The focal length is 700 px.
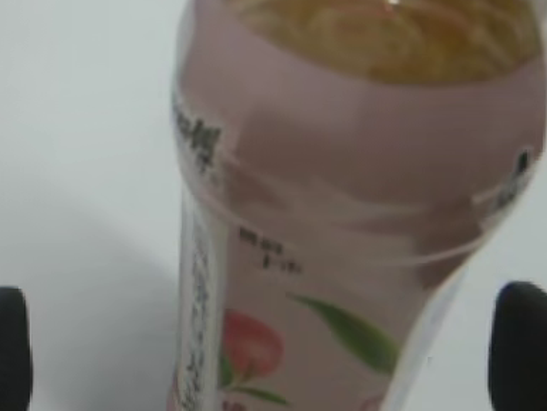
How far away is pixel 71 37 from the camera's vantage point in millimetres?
348

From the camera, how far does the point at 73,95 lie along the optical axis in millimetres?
319

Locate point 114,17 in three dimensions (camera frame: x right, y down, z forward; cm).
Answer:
(-8.5, -10.0, 36.4)

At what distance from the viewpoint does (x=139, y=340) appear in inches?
9.51

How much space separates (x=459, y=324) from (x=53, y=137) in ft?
0.596

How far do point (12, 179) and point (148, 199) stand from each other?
0.056 meters

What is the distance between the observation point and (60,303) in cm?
24.7

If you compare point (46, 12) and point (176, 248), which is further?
point (46, 12)

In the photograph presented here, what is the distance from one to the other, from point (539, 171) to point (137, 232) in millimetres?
179

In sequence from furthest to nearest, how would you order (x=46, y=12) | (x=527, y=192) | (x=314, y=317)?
(x=46, y=12), (x=527, y=192), (x=314, y=317)

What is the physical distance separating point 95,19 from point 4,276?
0.165 meters

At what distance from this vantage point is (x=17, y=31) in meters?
0.347

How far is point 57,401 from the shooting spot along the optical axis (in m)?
0.225

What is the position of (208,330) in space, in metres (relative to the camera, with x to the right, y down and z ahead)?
(-0.012, 0.024, 0.136)

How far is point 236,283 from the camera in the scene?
11.9 centimetres

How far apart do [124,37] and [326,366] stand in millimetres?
267

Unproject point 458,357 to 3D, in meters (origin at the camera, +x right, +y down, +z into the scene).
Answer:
(0.063, 0.052, 0.252)

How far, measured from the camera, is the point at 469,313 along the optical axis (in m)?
0.264

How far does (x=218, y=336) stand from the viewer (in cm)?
13.3

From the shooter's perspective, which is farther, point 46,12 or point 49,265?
point 46,12

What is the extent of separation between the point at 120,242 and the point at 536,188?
7.05 inches

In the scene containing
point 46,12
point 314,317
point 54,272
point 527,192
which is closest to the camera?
point 314,317

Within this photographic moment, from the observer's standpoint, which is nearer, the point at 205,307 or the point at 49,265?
the point at 205,307
